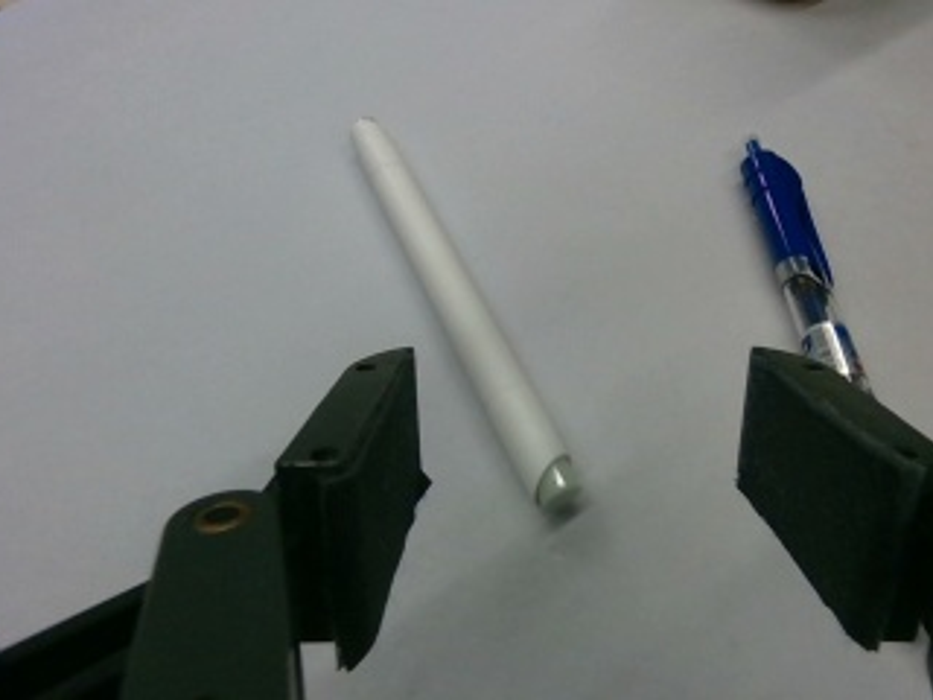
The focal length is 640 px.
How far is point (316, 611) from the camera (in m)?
0.071
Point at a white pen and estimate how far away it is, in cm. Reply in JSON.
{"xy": [523, 427], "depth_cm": 15.4}
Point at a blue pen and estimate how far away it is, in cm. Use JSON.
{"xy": [774, 182], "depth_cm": 18.8}
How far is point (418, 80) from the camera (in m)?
0.243
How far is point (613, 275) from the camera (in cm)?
18.5
